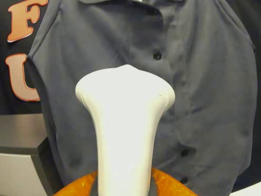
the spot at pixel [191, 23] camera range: 29.0 cm
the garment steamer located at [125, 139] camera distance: 11.4 cm
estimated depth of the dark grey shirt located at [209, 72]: 29.2 cm
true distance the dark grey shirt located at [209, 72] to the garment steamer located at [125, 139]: 24.9 cm
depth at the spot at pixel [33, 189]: 25.4 cm
